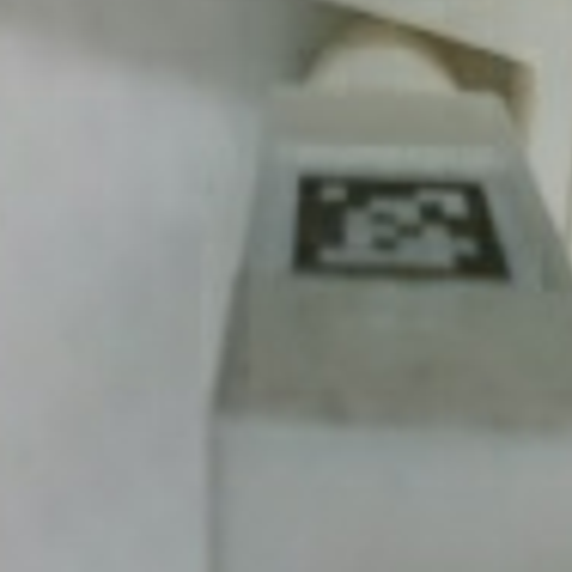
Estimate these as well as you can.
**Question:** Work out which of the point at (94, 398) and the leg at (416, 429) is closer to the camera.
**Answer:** the leg at (416, 429)

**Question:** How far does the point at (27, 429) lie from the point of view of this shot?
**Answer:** around 0.173 meters

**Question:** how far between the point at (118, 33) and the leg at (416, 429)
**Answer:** around 0.106 meters

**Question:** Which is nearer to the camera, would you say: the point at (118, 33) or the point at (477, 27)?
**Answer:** the point at (477, 27)

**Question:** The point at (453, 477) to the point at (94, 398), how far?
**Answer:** around 0.114 meters

